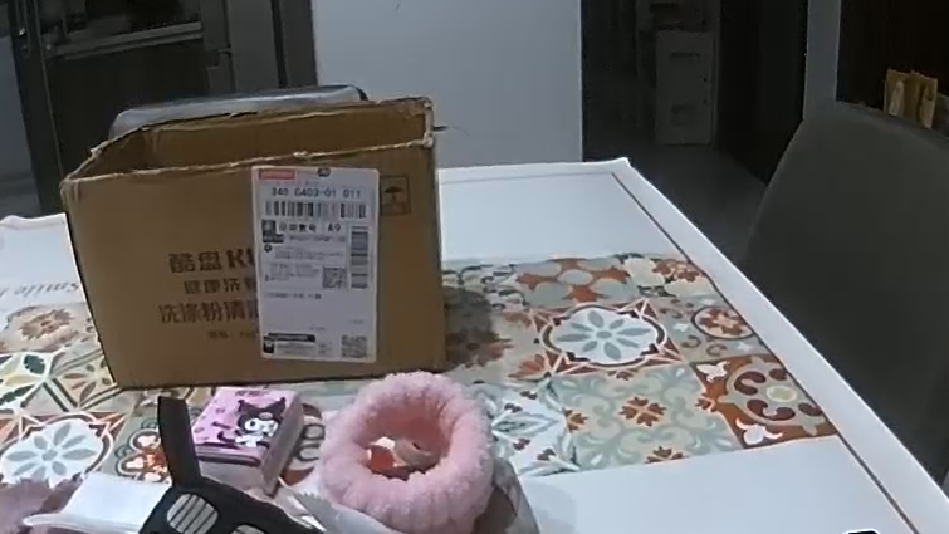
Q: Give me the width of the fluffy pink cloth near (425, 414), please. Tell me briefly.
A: Roughly 7.1 centimetres.
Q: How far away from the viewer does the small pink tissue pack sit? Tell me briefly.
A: Its depth is about 38.2 centimetres.
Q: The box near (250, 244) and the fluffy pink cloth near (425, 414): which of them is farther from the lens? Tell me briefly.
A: That would be the box.
